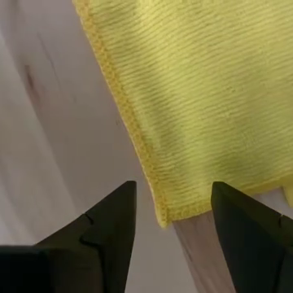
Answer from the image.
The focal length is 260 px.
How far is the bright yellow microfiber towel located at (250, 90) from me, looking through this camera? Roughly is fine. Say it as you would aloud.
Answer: four inches
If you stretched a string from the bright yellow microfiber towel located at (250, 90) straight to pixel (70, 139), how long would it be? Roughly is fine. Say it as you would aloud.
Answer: three inches
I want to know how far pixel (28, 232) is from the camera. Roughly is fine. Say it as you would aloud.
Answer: six inches
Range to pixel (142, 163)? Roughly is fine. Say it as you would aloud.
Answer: five inches
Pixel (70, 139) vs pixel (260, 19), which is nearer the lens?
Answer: pixel (260, 19)
